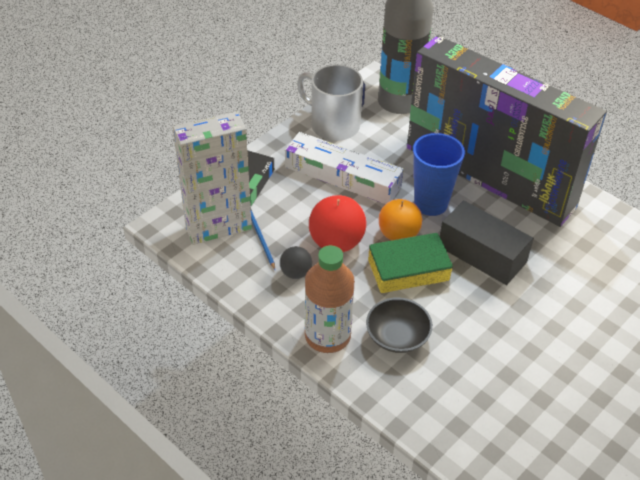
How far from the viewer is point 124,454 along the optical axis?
1132 millimetres

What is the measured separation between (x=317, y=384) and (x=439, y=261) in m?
0.251

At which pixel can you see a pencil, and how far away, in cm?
(262, 240), 137.7 cm

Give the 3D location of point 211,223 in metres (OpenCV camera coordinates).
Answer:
(-0.156, -0.024, 1.359)

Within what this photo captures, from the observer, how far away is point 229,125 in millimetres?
1260

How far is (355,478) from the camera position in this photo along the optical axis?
6.181 feet

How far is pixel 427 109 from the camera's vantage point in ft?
4.738

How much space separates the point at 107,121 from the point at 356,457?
1226 mm

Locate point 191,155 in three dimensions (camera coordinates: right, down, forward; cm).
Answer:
(-17.1, -11.2, 125.3)

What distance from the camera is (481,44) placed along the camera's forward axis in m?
2.876

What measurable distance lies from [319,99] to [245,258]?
0.298 meters

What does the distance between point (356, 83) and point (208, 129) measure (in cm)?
36.0

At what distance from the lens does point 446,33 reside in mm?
2912

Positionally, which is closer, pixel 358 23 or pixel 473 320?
pixel 473 320

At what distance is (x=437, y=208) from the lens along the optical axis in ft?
4.632

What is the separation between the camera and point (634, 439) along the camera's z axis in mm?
1170

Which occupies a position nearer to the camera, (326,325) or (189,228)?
(326,325)

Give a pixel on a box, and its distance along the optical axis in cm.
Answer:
(506, 128), 136.5 cm

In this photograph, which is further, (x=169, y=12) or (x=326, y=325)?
(x=169, y=12)
